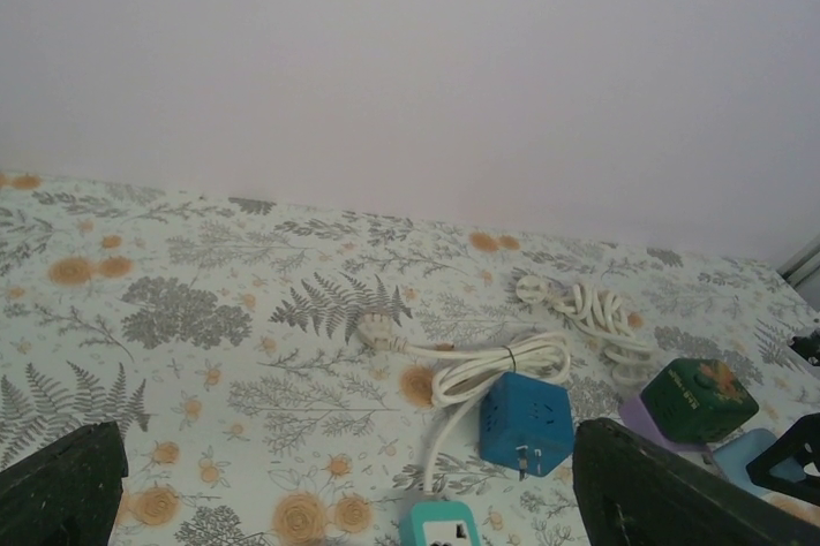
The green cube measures 79 mm across.
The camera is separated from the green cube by 424 mm.
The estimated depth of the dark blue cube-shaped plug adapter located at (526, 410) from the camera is 412 mm.
